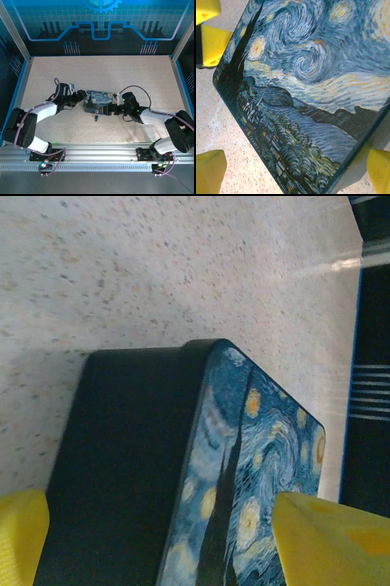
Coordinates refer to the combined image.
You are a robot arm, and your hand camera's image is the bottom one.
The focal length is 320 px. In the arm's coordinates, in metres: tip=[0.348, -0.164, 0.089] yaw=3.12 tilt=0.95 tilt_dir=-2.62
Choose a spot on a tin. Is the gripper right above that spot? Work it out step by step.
Tin: at (139, 473)
Spot straight below the gripper: (32, 462)
Error right in the picture ≈ 0.009 m
Error up in the picture ≈ 0.005 m, ignoring height (the point only appears below the landing spot because of the viewpoint)
Picture right, in the arm's axes = (cos(yaw), sin(yaw)) = (cos(3.12), sin(3.12)) = (-1.000, 0.022)
Picture up, in the arm's axes = (-sin(yaw), cos(yaw)) = (-0.022, -1.000)
Move = error right × picture right + error up × picture up = 0.009 × (-1.000, 0.022) + 0.005 × (-0.022, -1.000) = (-0.009, -0.005) m
Target = tip + move = (0.348, -0.164) + (-0.009, -0.005) = (0.339, -0.169) m
Length of the move = √((-0.009)² + (-0.005)²) = 0.010 m
Lined up (within 0.02 m)? 0.010 < 0.02, so yes
